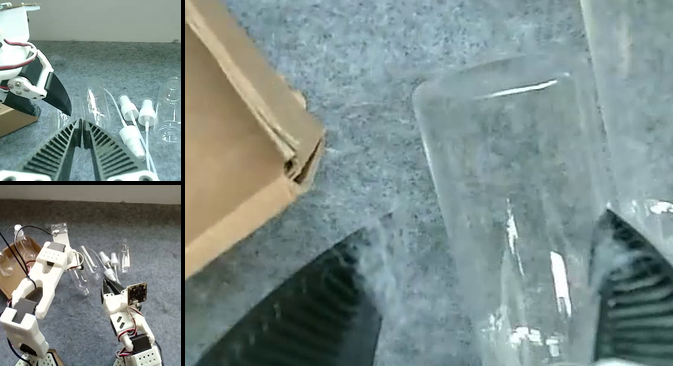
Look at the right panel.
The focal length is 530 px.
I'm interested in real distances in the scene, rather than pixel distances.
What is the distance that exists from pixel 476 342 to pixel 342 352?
8.6 centimetres

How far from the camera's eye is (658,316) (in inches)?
3.52

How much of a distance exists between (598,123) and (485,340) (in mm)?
75

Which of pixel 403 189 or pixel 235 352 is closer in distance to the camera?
pixel 235 352

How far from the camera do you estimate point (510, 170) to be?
15.4 centimetres

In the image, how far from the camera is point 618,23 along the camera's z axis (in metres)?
0.14

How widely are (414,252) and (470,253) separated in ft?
0.06

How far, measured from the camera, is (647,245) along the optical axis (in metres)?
0.10

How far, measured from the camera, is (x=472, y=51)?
5.65 inches

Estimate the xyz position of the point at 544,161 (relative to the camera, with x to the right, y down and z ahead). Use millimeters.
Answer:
(33, -6, 154)

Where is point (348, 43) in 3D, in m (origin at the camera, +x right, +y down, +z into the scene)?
(-0.021, -0.037, 0.140)

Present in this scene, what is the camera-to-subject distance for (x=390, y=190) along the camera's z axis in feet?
0.51

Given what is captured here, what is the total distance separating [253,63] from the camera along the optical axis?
0.387ft

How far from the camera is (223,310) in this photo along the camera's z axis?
0.531 feet

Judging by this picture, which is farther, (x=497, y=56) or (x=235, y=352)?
(x=497, y=56)

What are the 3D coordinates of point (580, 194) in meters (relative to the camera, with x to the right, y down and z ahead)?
(0.044, 0.003, 0.156)

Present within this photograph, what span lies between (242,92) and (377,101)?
0.05m

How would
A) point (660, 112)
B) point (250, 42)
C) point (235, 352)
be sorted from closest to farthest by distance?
1. point (235, 352)
2. point (250, 42)
3. point (660, 112)

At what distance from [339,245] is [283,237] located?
0.156ft

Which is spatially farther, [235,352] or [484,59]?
[484,59]

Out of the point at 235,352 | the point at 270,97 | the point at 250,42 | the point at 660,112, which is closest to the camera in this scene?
the point at 235,352

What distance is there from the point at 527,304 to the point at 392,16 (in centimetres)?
8.8

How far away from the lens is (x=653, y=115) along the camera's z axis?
15.4 cm
